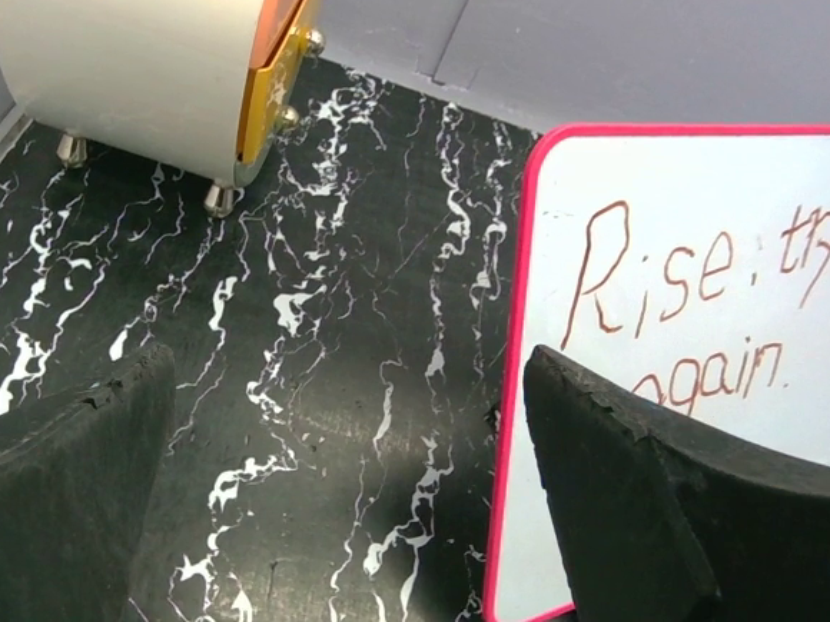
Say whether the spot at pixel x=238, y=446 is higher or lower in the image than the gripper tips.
lower
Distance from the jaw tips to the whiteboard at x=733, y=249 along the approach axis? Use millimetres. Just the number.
165
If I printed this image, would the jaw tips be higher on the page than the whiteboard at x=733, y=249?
no
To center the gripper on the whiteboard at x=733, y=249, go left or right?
right
